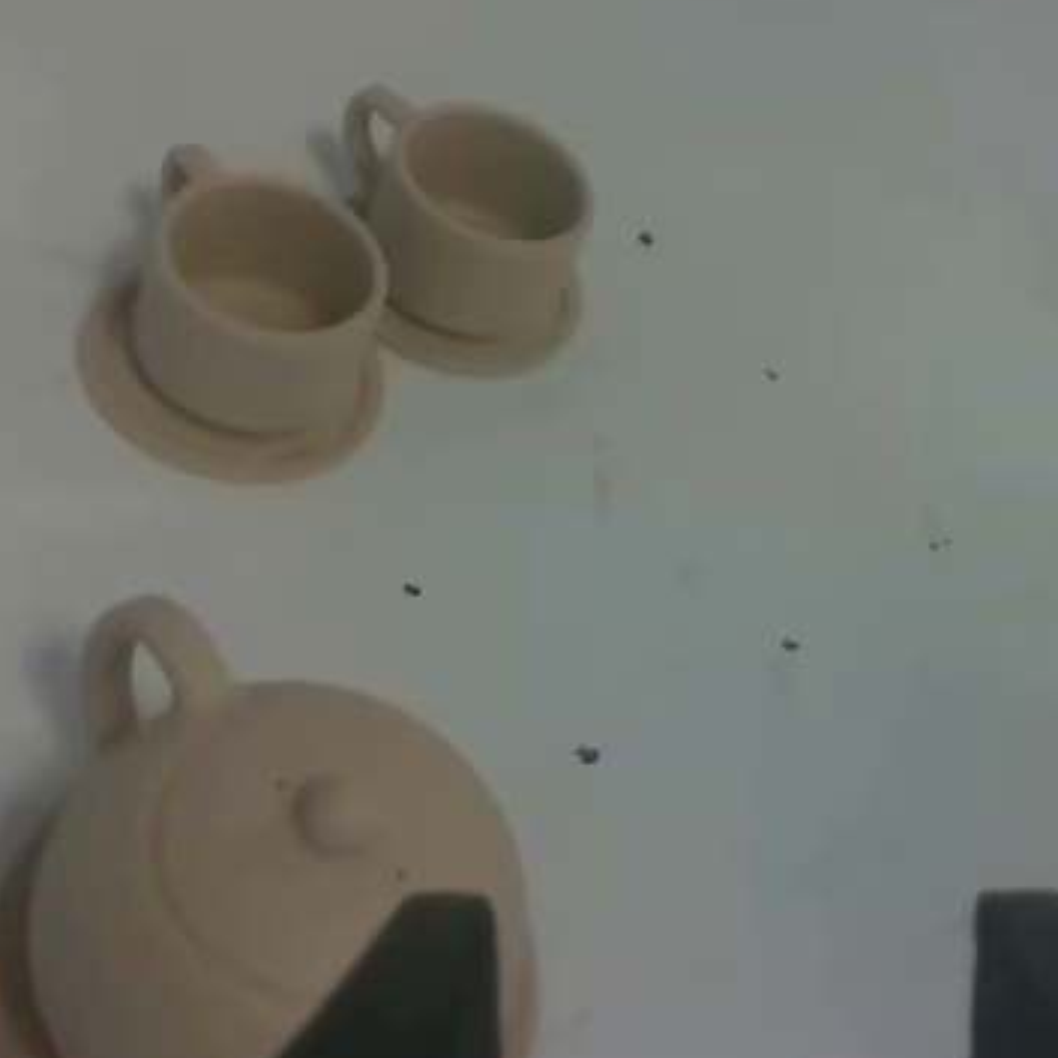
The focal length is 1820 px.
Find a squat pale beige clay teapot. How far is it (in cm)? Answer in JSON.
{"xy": [253, 825], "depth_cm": 31.0}
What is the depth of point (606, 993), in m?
0.395
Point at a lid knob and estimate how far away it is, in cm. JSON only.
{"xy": [334, 807], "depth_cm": 31.2}
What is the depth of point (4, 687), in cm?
37.9
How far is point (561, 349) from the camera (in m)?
0.512
